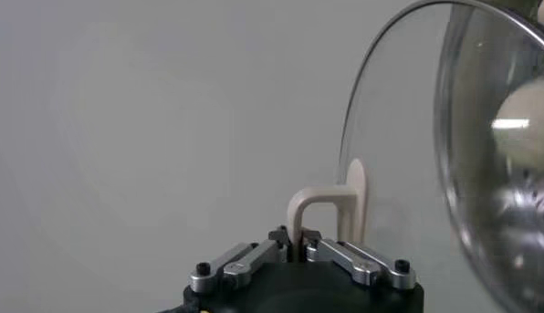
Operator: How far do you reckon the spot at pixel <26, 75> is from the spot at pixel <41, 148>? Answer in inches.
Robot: Straight line: 5.8 inches.
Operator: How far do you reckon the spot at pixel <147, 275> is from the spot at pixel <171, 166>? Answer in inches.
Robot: Straight line: 8.9 inches.
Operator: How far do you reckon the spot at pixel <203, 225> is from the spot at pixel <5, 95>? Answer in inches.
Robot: Straight line: 18.8 inches.
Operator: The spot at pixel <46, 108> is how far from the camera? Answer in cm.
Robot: The spot at pixel <46, 108> sits about 60.0 centimetres away.
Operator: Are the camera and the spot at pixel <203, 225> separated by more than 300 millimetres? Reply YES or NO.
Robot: YES
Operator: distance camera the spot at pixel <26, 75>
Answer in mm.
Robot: Approximately 601 millimetres.
